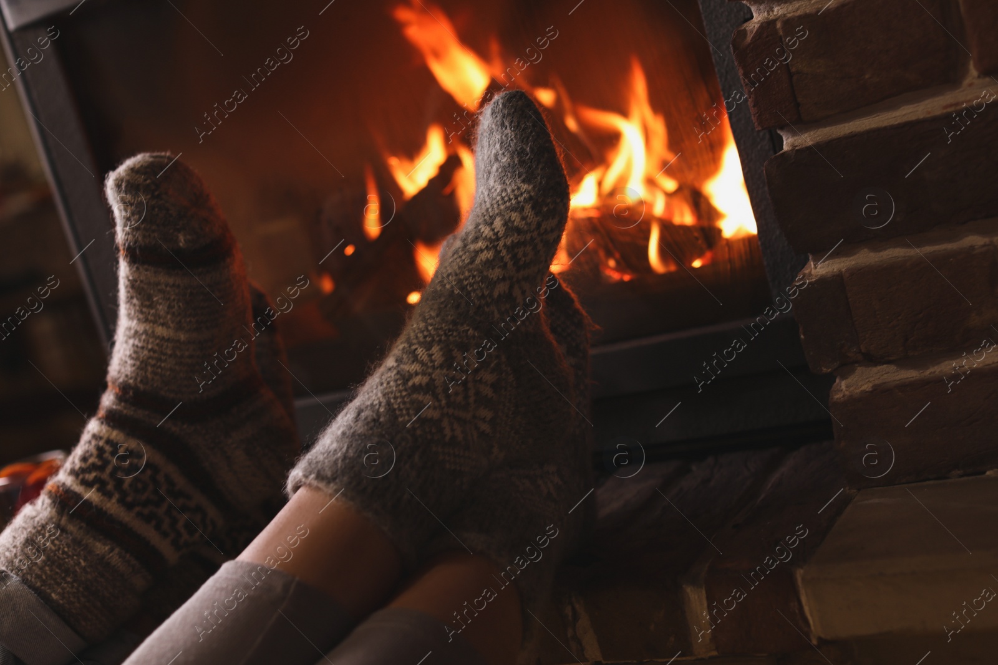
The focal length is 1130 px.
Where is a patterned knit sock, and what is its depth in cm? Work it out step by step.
Location: (464, 351)
Opposite edges: (388, 535), (548, 131)
Apparent span = √((548 - 388)² + (535 - 131)²) = 435 px
Physical span ≈ 23.0 cm
Depth = focal length · physical span / apparent span = 1130 · 23.0 / 435 = 59.7 cm
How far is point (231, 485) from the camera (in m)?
0.691
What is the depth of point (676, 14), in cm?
71.2
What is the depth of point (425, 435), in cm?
56.7
